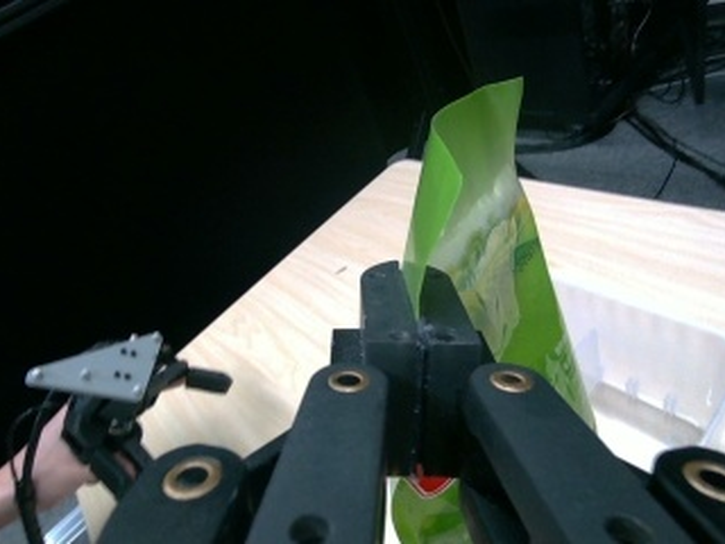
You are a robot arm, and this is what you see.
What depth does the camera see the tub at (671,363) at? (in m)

I'd say 0.314 metres.

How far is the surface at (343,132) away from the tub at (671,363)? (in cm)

I'd say 133.7 centimetres.

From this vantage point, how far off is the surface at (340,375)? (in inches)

Somewhere near 2.9 inches.

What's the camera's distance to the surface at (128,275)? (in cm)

Somewhere near 119.3 centimetres.

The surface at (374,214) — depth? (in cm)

Maybe 68.0 centimetres.

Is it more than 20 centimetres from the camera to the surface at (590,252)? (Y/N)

Y

